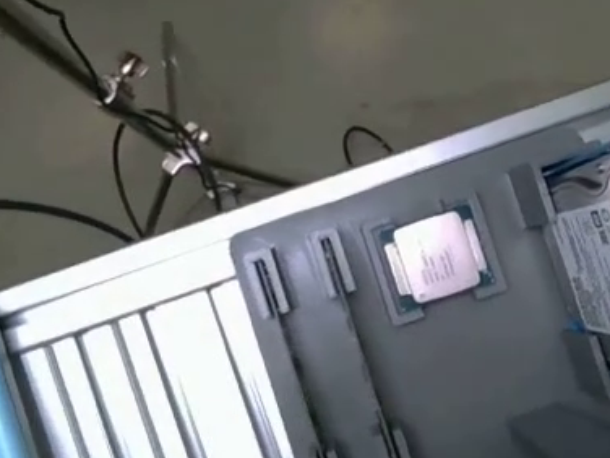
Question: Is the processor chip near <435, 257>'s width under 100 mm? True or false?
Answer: True

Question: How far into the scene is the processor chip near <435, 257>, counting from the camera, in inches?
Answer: 13.3

